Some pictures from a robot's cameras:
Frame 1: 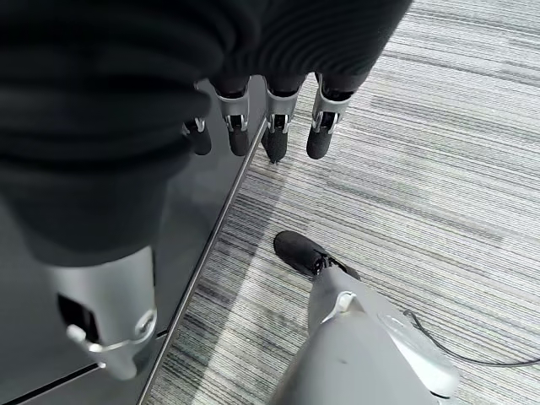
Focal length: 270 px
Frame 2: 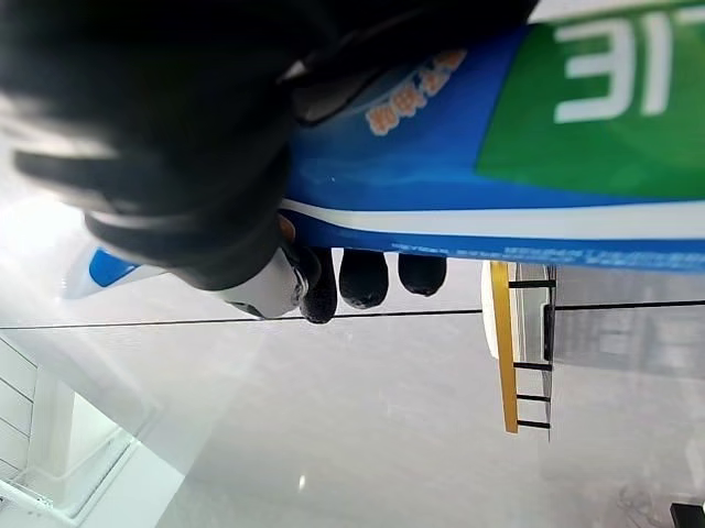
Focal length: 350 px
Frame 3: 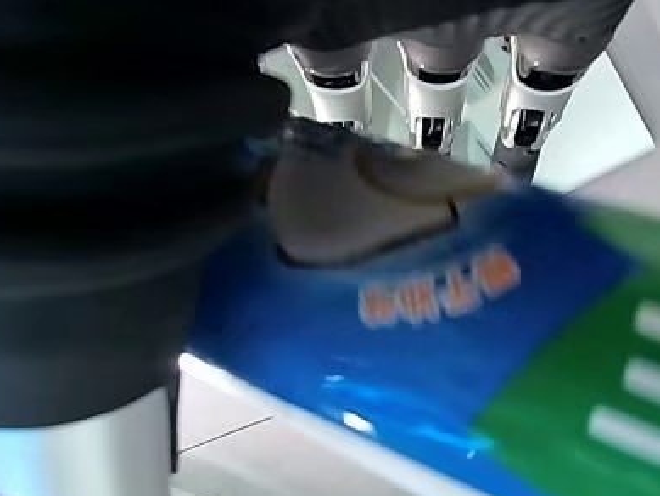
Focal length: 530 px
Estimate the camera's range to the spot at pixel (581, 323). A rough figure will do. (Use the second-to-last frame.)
48 centimeters
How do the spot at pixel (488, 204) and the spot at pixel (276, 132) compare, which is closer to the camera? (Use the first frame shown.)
the spot at pixel (276, 132)
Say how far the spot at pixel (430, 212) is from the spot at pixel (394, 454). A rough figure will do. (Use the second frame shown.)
91 centimeters
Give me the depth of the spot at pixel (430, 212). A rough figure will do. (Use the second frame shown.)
8 centimeters
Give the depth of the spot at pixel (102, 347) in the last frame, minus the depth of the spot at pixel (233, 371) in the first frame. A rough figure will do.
-48 centimeters
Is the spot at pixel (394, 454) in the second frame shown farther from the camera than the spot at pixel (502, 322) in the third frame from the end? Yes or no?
yes
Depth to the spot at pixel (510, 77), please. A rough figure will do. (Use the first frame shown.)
55 centimeters
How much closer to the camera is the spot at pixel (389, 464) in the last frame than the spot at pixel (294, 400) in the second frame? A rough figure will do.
76 centimeters
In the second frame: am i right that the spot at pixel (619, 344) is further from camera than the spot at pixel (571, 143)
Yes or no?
yes
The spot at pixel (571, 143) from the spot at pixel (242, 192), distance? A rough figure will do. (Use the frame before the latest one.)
7 centimeters
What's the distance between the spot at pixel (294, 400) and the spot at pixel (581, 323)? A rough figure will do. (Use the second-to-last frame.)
61 centimeters
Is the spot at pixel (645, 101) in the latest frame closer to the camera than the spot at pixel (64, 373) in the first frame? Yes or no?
no
